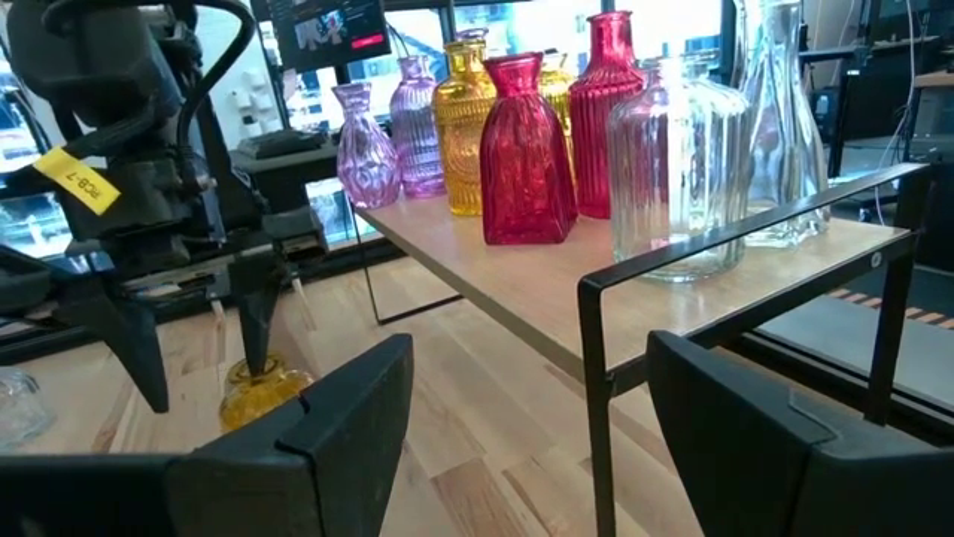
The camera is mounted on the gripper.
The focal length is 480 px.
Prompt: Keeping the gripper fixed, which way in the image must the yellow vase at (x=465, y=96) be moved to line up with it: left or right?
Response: right

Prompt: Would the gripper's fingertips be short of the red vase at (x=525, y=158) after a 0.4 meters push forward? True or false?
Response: false

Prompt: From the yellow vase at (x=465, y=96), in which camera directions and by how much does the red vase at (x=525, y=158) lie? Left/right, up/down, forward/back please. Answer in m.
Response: right 0.038, down 0.062, back 0.069

